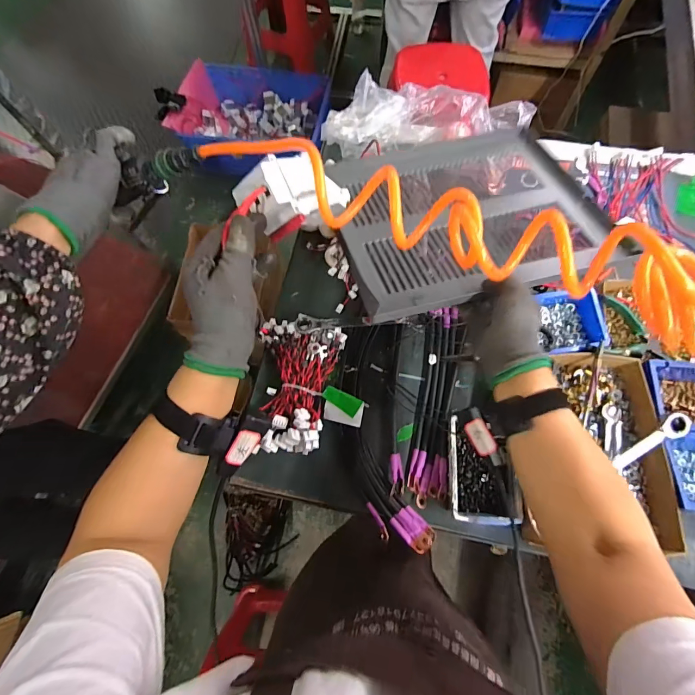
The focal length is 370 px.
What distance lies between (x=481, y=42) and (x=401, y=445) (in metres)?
1.32

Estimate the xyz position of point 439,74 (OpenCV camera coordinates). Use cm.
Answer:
(27.2, -80.3, 111.6)

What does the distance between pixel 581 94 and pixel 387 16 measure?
80.0 centimetres

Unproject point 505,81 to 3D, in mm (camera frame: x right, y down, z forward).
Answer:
(634, -1062, 1513)

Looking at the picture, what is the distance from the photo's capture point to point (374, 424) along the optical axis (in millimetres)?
579

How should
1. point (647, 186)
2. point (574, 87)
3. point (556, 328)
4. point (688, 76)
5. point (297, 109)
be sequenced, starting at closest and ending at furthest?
point (556, 328), point (647, 186), point (688, 76), point (574, 87), point (297, 109)

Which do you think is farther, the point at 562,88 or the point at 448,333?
the point at 562,88

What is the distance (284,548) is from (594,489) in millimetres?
1111

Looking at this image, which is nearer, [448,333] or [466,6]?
[448,333]

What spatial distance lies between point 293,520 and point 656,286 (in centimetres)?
121.4

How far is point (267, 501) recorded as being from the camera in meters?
1.21

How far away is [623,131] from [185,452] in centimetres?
206.9

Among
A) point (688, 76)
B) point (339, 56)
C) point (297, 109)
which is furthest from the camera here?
point (339, 56)

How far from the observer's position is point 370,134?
0.69m

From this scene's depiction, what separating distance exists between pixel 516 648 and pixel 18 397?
132.5 centimetres

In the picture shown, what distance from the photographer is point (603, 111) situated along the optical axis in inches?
64.36

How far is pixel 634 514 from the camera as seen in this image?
0.952 ft

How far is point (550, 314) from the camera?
608 millimetres

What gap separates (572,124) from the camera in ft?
4.92

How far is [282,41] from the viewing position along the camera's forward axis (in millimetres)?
1772

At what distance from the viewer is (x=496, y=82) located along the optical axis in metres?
1.54

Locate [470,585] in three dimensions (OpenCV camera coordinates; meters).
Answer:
(0.387, 0.752, 1.152)

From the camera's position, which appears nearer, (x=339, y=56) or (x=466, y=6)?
(x=466, y=6)
